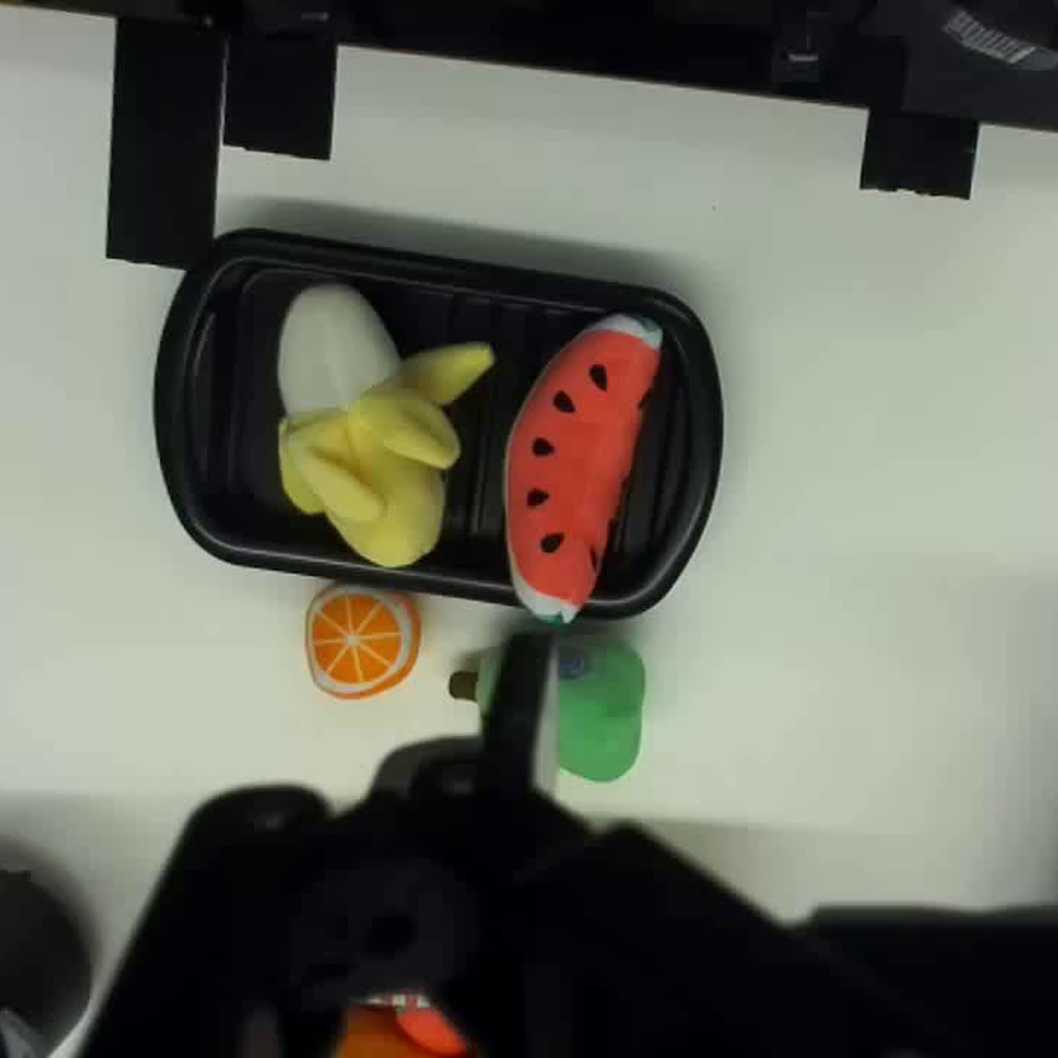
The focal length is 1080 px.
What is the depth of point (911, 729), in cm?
54.2
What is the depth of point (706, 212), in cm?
49.2
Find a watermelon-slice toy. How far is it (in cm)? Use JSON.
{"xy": [578, 463], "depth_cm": 46.6}
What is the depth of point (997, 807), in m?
0.550
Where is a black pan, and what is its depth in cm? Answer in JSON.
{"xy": [454, 281], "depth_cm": 47.5}
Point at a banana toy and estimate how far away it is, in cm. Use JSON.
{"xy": [373, 441], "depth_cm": 46.6}
